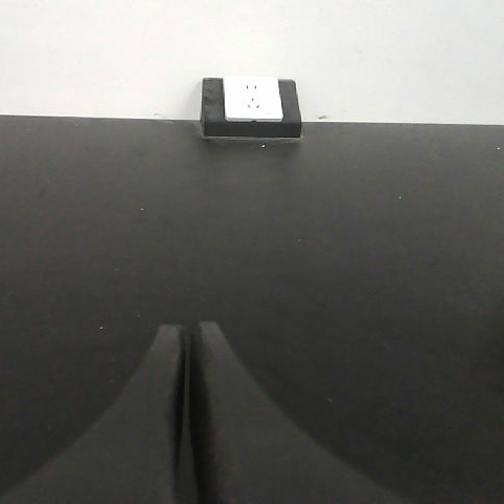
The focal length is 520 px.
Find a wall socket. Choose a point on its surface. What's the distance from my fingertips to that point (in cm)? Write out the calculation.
Where the fingertips would meet: pixel (188, 358), depth ~ 12.0 cm
Wall socket: pixel (252, 97), depth ~ 78.3 cm
Ahead = object depth - fingertip depth = 78.3 - 12.0 = 66.3 cm
Right of the fingertips ~ 9.8 cm
Down from the fingertips ~ -23.1 cm
Straight-line distance = sqrt(ahead**2 + right**2 + down**2) = sqrt(66.3**2 + 9.8**2 + (-23.1)**2) = 70.9 cm
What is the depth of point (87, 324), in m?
0.369
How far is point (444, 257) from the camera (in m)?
0.478
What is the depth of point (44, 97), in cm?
82.4
